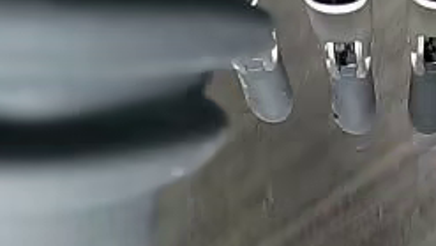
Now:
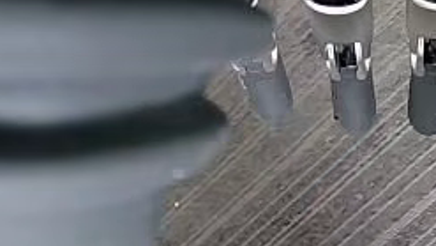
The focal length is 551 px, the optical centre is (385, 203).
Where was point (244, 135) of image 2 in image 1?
hidden
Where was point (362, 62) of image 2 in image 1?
on the gripper
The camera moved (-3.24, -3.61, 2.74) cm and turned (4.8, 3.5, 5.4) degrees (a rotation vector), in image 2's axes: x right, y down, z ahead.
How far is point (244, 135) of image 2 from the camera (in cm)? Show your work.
Same point in image 1: hidden, so can't triangulate
Depth ≈ 64.3 cm
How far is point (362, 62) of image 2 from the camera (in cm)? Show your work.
Same point in image 1: it moves with the camera, so can't triangulate
Depth ≈ 17.0 cm
